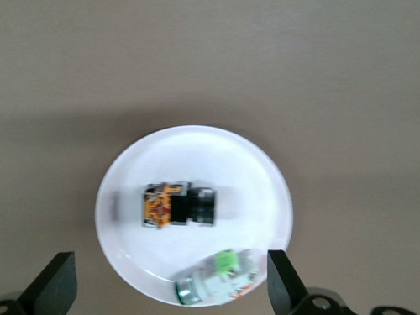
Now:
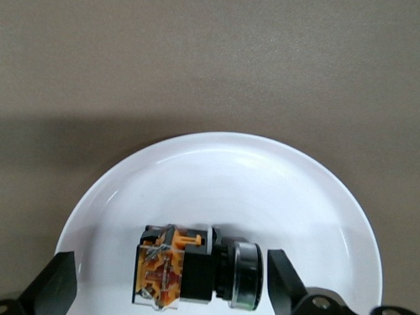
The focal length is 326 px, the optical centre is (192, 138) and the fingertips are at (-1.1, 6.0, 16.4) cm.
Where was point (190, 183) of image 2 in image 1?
[173, 156]
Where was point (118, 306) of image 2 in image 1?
[135, 229]
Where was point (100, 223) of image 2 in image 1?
[121, 184]
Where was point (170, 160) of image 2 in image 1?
[160, 143]
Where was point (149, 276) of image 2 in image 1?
[151, 210]
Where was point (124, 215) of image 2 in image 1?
[135, 178]
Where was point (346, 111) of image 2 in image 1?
[267, 105]
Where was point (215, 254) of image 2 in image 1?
[189, 195]
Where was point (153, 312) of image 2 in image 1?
[155, 230]
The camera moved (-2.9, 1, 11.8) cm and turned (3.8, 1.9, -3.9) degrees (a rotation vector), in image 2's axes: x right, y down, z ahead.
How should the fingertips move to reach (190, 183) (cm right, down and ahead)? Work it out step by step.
Match in image 1: (173, 156)
Lens distortion: small
Corrected for the turn = (173, 156) rotated by (-3.8, -1.9, 3.9) degrees = (160, 176)
Shift in x = 160 - 190 = -30 px
Pixels from centre = 160 - 192 = -32 px
Depth = (focal length × move right - pixels from centre × move ahead) / shift = (326 × (-2.9) - (-32) × 11.8) / (-30) = (-945.4 - (-377.6)) / (-30) = -567.8 / (-30) = 18.9 cm
Right of the camera = (x - centre x) × depth / focal length = (190 - 192) × 18.9 / 326 = -0.1 cm
Down from the camera = (y - centre y) × depth / focal length = (183 - 138) × 18.9 / 326 = 2.6 cm
Offset = (right, down, depth) - fingertips = (-0.1, 2.6, 18.9) - (-1.1, 6.0, 16.4) = (1.0, -3.4, 2.5) cm
Would the fingertips close on that exact spot? no
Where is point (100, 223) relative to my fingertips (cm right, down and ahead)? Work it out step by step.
Match in image 1: (121, 184)
Lens distortion: small
Corrected for the turn = (121, 184) rotated by (-3.8, -1.9, 3.9) degrees = (105, 201)
Shift in y = 201 - 223 = -22 px
Pixels from centre = 201 - 138 = 63 px
Depth = (focal length × move down - pixels from centre × move ahead) / shift = (326 × 1 - 63 × 11.8) / (-22) = (326 - 743.4) / (-22) = -417.4 / (-22) = 19.0 cm
Right of the camera = (x - centre x) × depth / focal length = (100 - 192) × 19.0 / 326 = -5.4 cm
Down from the camera = (y - centre y) × depth / focal length = (223 - 138) × 19.0 / 326 = 5.0 cm
Offset = (right, down, depth) - fingertips = (-5.4, 5.0, 19.0) - (-1.1, 6.0, 16.4) = (-4.3, -1.0, 2.6) cm
Would the fingertips close on that exact spot? no
